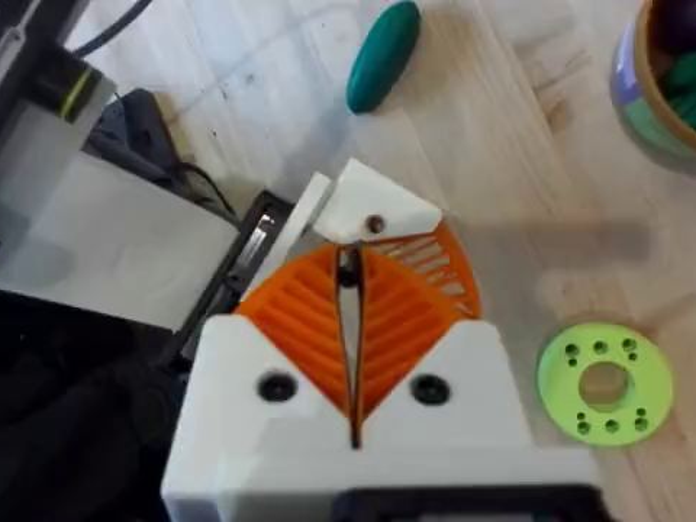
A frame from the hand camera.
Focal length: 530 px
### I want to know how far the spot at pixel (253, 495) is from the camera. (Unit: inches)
3.6 inches

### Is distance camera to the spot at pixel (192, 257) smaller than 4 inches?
no

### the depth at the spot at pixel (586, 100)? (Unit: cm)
39.7 centimetres

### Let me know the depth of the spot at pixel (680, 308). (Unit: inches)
15.4 inches

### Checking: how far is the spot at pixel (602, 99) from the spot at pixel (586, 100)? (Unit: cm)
1.1 centimetres

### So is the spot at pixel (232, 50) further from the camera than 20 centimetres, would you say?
yes

